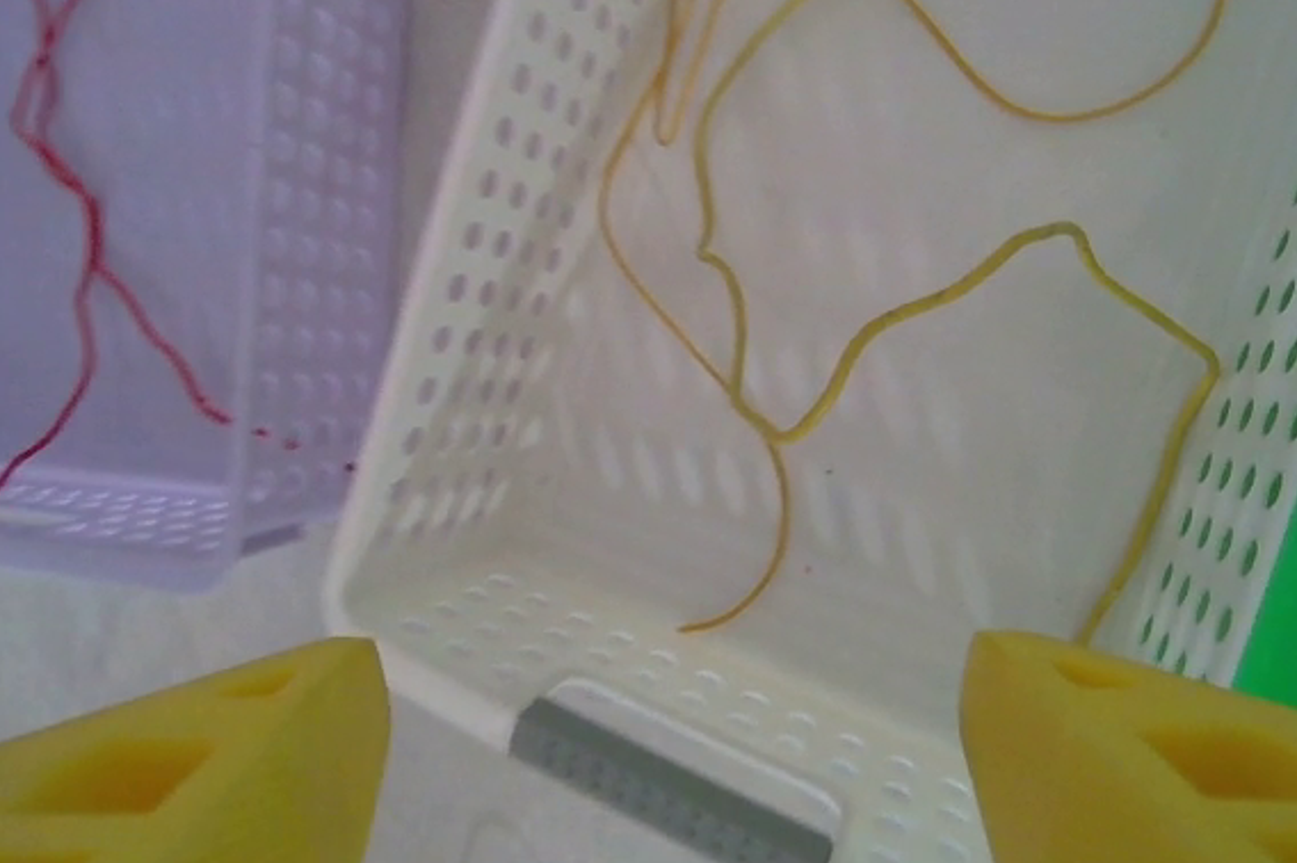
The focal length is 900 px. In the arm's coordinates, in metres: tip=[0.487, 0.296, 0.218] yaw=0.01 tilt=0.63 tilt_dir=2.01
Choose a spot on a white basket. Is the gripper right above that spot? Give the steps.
White basket: at (485, 249)
Going straight down, the gripper lands at: (849, 519)
Gap right in the picture ≈ -0.093 m
Gap up in the picture ≈ 0.080 m
Picture right, in the arm's axes = (cos(yaw), sin(yaw)) = (cos(0.01), sin(0.01)) = (1.000, 0.010)
Picture up, in the arm's axes = (-sin(yaw), cos(yaw)) = (-0.010, 1.000)
Move = gap right × picture right + gap up × picture up = -0.093 × (1.000, 0.010) + 0.080 × (-0.010, 1.000) = (-0.094, 0.079) m
Goal = tip + move = (0.487, 0.296) + (-0.094, 0.079) = (0.393, 0.375) m
Length of the move = √((-0.094)² + 0.079²) = 0.123 m
Lined up (within 0.02 m)? 0.123 ≥ 0.02, so no
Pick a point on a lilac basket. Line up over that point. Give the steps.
Lilac basket: at (302, 135)
Going straight down, the gripper lands at: (849, 519)
Gap right in the picture ≈ -0.159 m
Gap up in the picture ≈ 0.122 m
Picture right, in the arm's axes = (cos(yaw), sin(yaw)) = (cos(0.01), sin(0.01)) = (1.000, 0.010)
Picture up, in the arm's axes = (-sin(yaw), cos(yaw)) = (-0.010, 1.000)
Move = gap right × picture right + gap up × picture up = -0.159 × (1.000, 0.010) + 0.122 × (-0.010, 1.000) = (-0.160, 0.120) m
Goal = tip + move = (0.487, 0.296) + (-0.160, 0.120) = (0.327, 0.416) m
Length of the move = √((-0.160)² + 0.120²) = 0.200 m
Lined up to begin with (within 0.02 m)? 0.200 ≥ 0.02, so no
